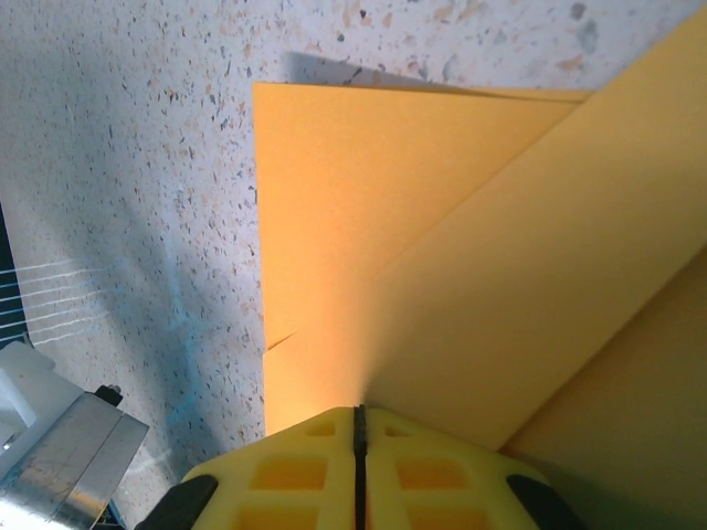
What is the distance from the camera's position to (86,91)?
0.19 m

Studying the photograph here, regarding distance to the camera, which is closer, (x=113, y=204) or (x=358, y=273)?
(x=358, y=273)

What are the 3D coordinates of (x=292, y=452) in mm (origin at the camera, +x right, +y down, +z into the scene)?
(-10, 30, 70)

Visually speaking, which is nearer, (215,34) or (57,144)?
(215,34)

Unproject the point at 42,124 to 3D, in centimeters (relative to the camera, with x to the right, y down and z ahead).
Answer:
(-18.9, -8.8, 25.8)

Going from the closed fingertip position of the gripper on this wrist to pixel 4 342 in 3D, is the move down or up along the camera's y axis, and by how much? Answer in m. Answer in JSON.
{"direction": "down", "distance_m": 0.060}

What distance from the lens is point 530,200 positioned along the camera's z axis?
58mm

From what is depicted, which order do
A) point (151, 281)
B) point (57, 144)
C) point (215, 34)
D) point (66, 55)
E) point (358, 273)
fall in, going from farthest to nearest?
1. point (57, 144)
2. point (66, 55)
3. point (151, 281)
4. point (215, 34)
5. point (358, 273)

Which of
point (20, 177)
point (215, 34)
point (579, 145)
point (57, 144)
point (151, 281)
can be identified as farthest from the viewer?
point (20, 177)

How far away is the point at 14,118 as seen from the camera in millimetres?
317

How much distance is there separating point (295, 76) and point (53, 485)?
12.3 centimetres

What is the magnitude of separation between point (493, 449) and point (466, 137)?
0.163ft

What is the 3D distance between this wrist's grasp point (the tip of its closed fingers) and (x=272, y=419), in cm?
3.9

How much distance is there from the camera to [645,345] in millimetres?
52

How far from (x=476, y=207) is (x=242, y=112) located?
0.226 ft

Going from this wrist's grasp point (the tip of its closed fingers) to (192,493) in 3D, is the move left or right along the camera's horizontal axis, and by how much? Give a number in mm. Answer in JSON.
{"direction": "left", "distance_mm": 23}

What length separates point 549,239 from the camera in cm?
5.7

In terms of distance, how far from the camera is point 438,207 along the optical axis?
68mm

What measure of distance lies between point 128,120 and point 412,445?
0.15m

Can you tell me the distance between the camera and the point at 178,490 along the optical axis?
0.194ft

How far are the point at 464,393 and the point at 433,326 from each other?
1.2 cm

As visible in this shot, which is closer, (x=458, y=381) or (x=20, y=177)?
(x=458, y=381)

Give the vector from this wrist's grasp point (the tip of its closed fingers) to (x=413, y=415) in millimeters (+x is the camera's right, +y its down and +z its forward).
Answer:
(10, -7, -11)

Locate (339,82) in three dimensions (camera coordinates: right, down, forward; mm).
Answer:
(-3, -35, 81)

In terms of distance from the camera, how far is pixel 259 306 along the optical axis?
11.8 cm

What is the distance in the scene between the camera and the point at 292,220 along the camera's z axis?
96mm

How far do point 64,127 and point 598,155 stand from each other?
0.26 meters
